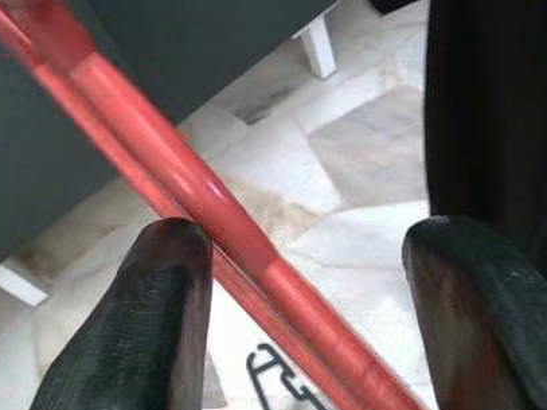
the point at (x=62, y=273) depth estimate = 1.034 metres
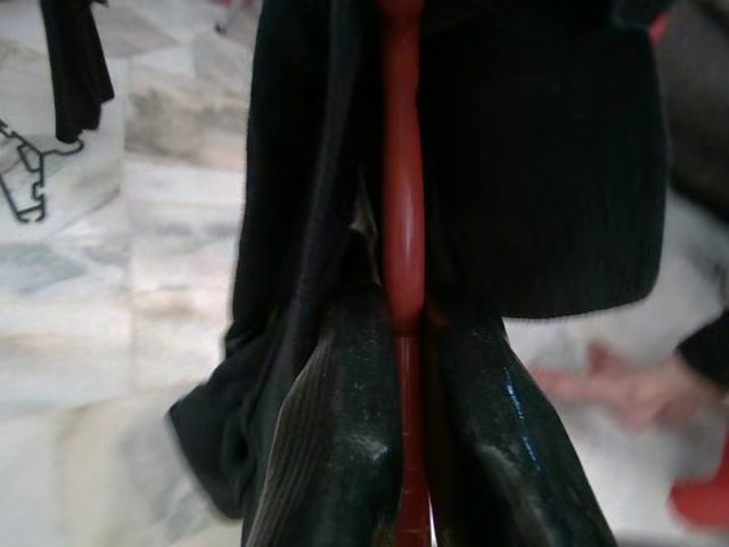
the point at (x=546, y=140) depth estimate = 0.081 metres
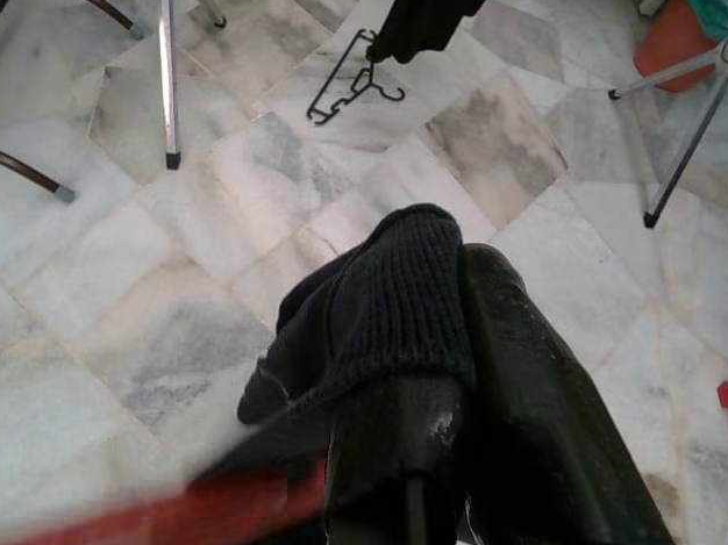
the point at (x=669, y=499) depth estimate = 0.828 metres
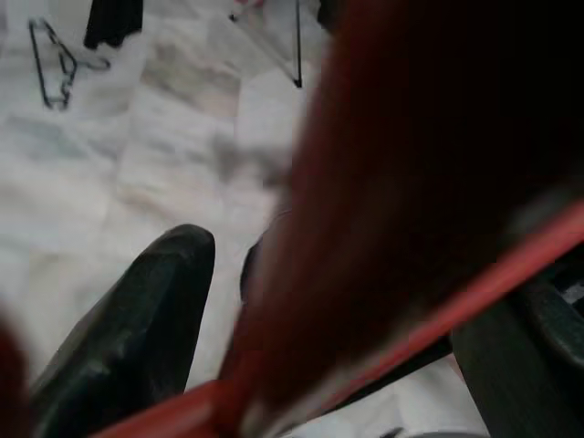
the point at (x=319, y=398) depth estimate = 0.064 metres
